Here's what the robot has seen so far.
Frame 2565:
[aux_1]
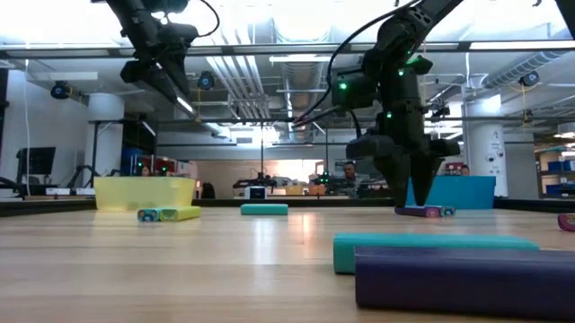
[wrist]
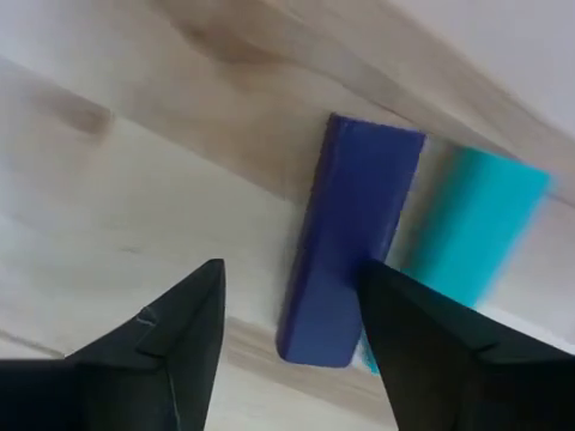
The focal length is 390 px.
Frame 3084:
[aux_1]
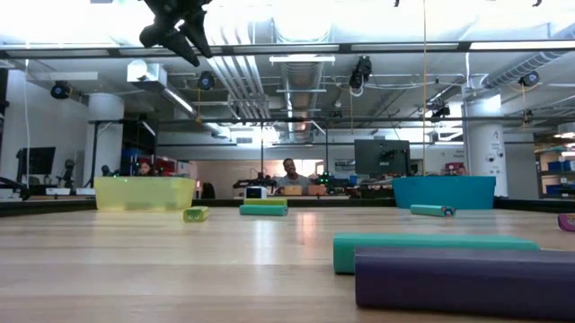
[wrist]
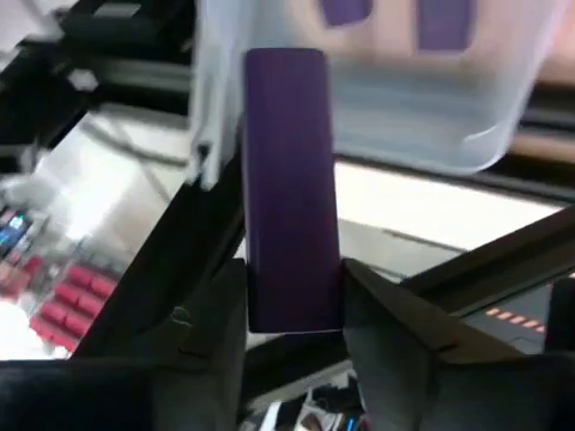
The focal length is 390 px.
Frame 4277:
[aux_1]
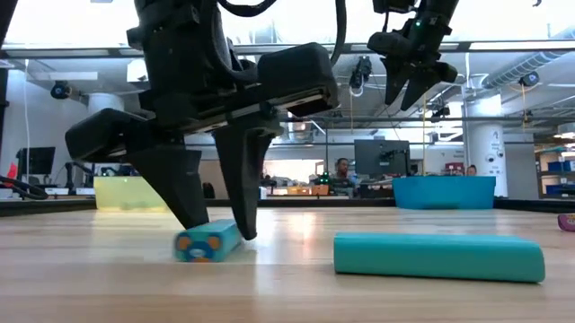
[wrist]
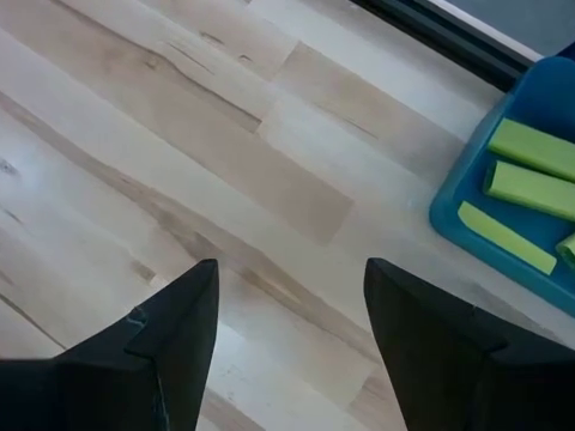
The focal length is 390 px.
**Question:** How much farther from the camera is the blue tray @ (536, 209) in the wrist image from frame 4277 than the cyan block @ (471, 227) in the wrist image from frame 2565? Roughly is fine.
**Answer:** 19cm

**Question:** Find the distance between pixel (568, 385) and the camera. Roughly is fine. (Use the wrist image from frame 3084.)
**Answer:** 4cm

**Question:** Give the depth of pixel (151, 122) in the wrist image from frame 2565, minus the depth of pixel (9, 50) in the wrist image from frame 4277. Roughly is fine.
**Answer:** -21cm

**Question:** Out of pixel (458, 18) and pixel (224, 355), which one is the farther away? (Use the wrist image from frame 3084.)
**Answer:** pixel (458, 18)

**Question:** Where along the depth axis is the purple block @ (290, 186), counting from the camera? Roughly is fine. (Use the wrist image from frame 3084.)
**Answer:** 10cm

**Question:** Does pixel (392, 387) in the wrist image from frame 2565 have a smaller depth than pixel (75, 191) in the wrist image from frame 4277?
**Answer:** yes

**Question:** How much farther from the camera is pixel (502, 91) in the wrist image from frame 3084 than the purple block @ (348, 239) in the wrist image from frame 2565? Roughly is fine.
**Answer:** 5cm

